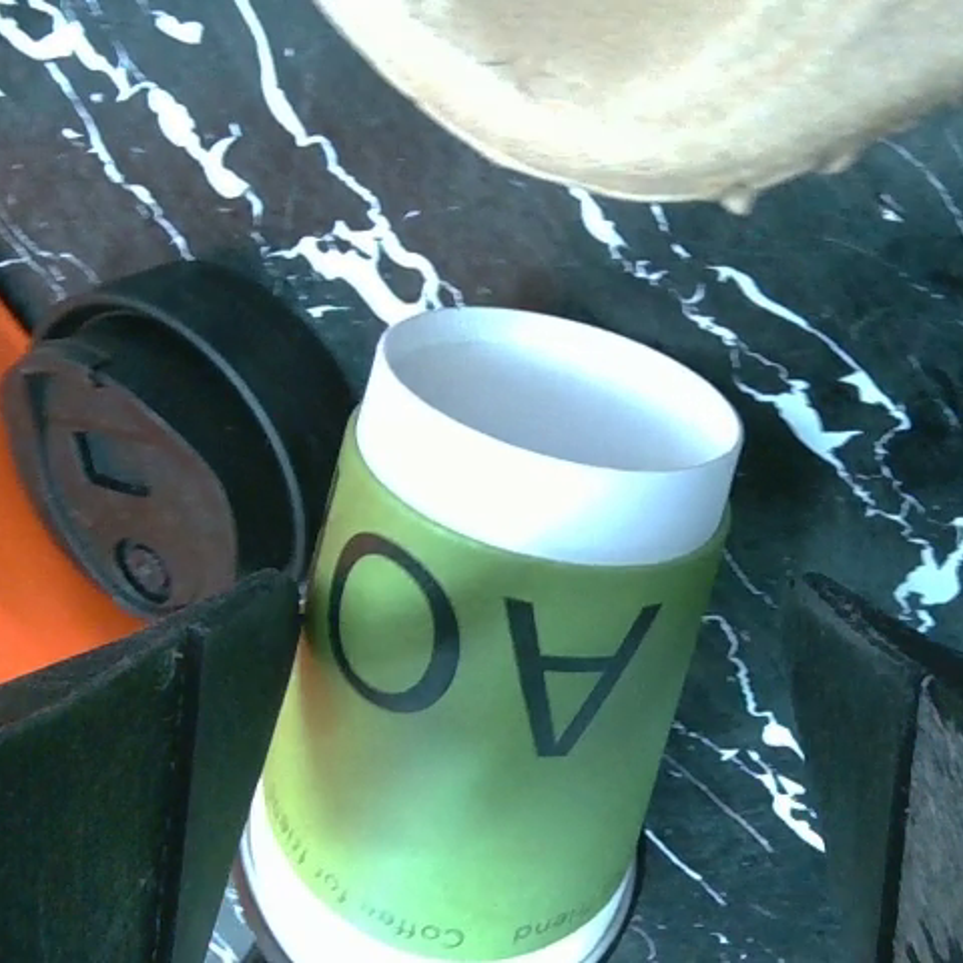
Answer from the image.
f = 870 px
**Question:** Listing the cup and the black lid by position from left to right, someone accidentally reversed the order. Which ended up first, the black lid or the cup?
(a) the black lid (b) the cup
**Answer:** b

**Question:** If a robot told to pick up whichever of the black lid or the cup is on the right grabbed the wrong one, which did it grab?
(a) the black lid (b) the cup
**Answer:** a

